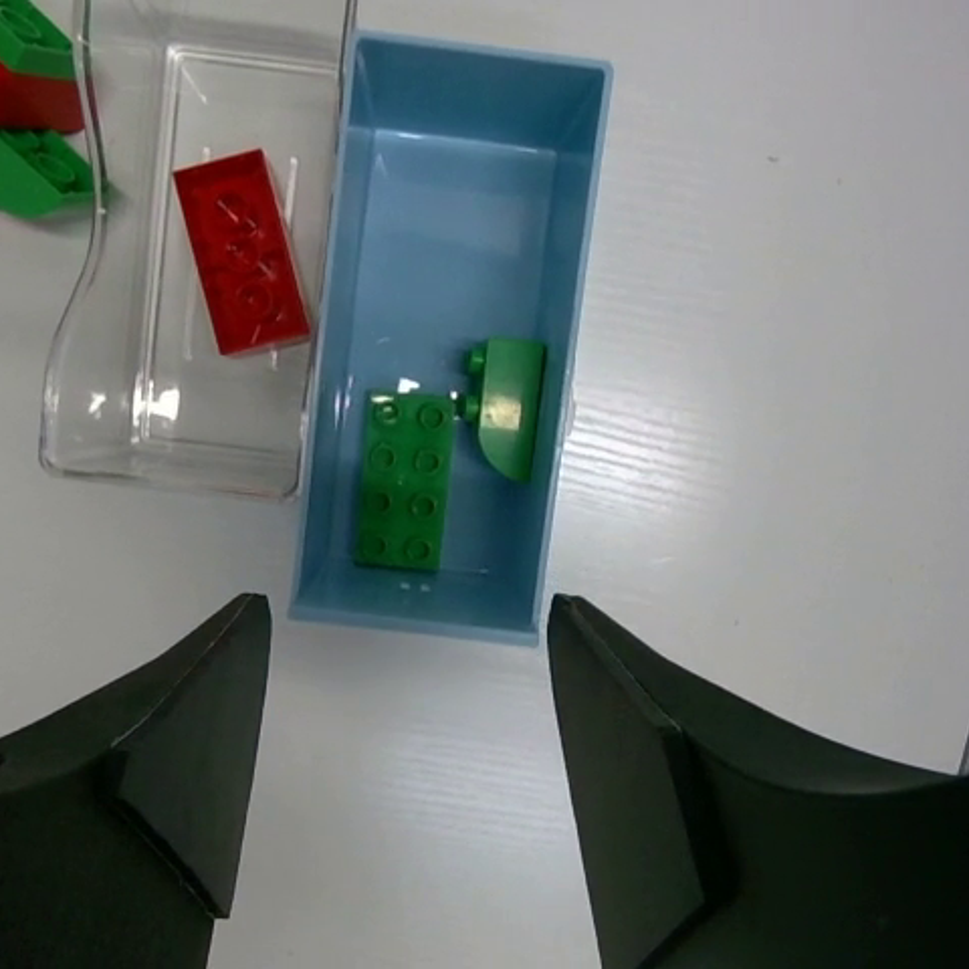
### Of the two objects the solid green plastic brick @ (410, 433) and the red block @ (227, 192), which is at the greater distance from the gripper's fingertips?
red block

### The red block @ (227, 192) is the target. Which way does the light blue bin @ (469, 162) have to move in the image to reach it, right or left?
left

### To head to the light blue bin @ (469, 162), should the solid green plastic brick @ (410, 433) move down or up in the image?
up

